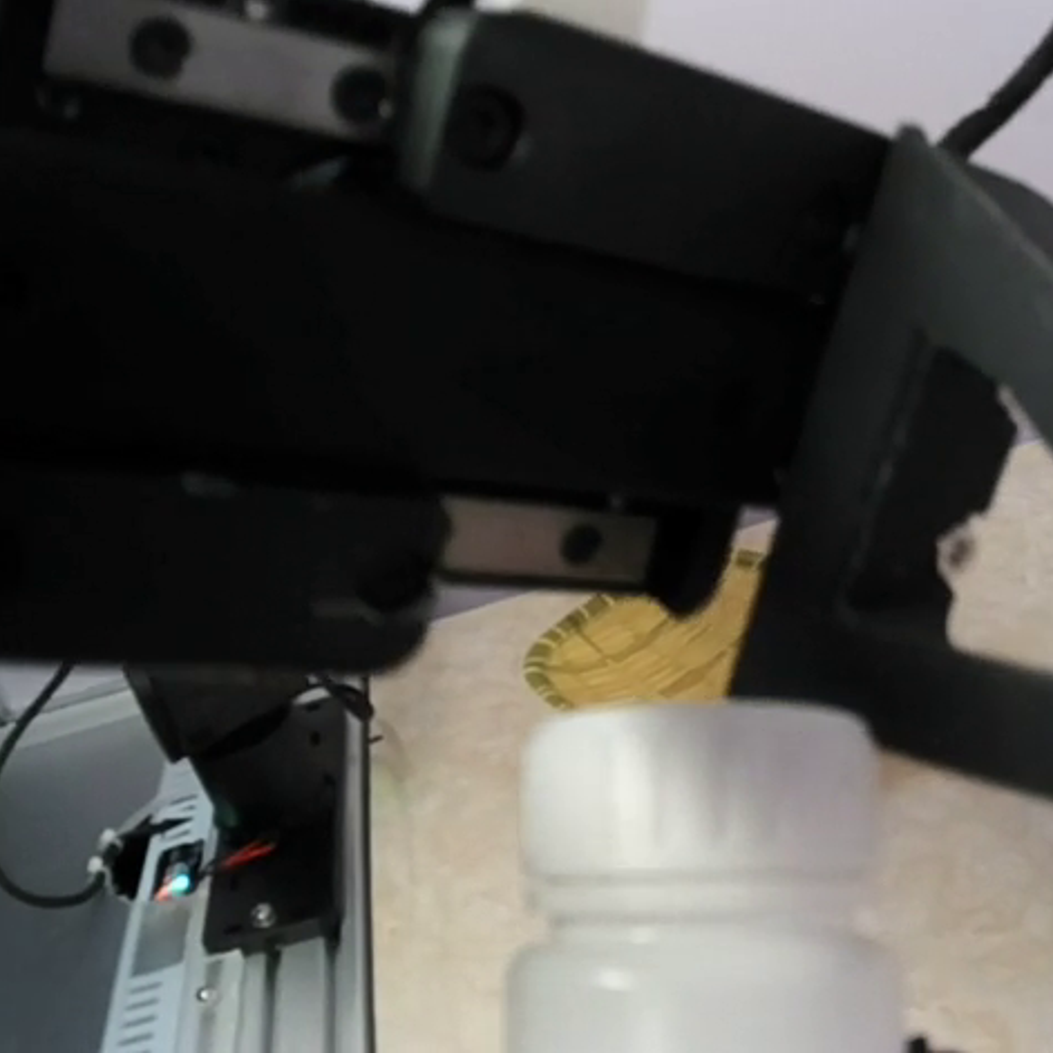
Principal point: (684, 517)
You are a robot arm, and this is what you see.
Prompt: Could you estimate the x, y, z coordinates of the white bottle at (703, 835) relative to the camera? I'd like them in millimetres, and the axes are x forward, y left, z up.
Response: [78, -1, -22]

